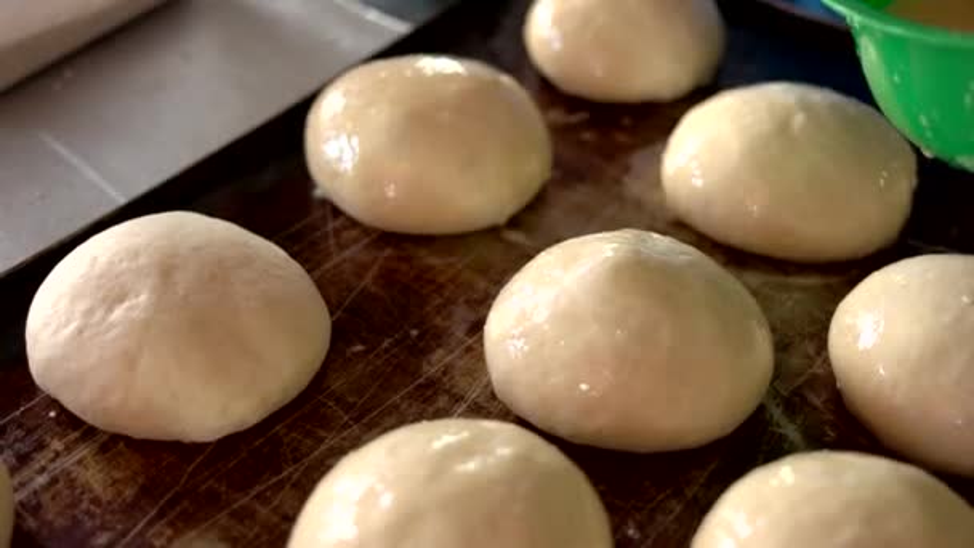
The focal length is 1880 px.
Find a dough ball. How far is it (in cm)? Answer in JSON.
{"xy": [175, 327], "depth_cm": 52.4}
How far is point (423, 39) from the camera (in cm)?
66.9
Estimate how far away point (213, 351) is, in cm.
52.5
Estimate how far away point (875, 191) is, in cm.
58.3
